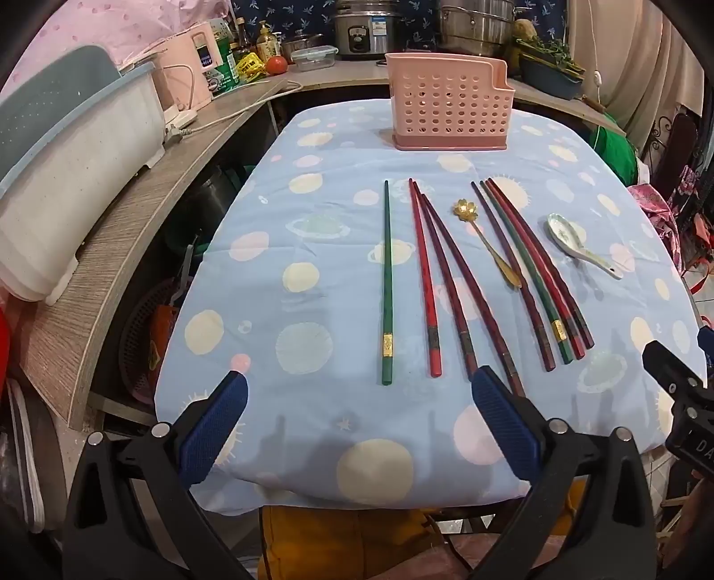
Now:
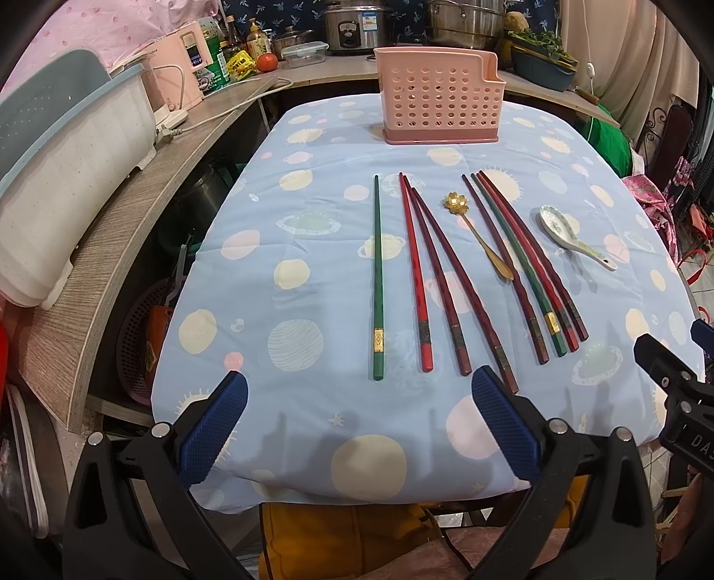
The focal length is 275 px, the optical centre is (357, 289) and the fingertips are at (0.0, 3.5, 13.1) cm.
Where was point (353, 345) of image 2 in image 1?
[361, 349]
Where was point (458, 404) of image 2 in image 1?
[466, 410]
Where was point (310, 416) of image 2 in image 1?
[316, 419]
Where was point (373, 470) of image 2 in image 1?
[378, 474]
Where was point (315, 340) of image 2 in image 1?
[323, 344]
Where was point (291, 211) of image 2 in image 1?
[300, 214]
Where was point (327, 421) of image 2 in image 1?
[334, 425]
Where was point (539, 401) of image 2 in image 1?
[545, 408]
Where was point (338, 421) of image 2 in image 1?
[345, 425]
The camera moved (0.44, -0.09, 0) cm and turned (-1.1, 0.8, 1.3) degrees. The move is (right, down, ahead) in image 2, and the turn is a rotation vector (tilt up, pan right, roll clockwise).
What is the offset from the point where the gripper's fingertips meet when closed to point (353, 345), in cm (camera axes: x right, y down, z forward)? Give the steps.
Match in image 1: (361, 349)
Lens distortion: small
Corrected for the turn = (361, 349) rotated by (1.1, -0.8, -1.3) degrees = (358, 343)
Shift in x = 358 - 353 = 5 px, too small to triangulate
Depth ≈ 20.9 cm
Right of the camera = (x - centre x) · depth / focal length = (353 - 357) · 20.9 / 275 = -0.3 cm
Down from the camera = (y - centre y) · depth / focal length = (345 - 289) · 20.9 / 275 = 4.3 cm
From the fingertips = (right, down, depth) - fingertips = (-0.3, 4.3, 20.9) - (0.0, 3.5, 13.1) = (-0.3, 0.8, 7.8) cm
If I closed now, would that point be between the fingertips? no
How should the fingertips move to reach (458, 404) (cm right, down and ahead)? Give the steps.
Match in image 1: (466, 410)
Lens distortion: too large to triangulate
Depth ≈ 17.5 cm
Right of the camera ≈ 7.2 cm
Down from the camera ≈ 8.2 cm
From the fingertips = (right, down, depth) - fingertips = (7.2, 8.2, 17.5) - (0.0, 3.5, 13.1) = (7.2, 4.7, 4.4) cm
If I closed now, would that point be between the fingertips? no
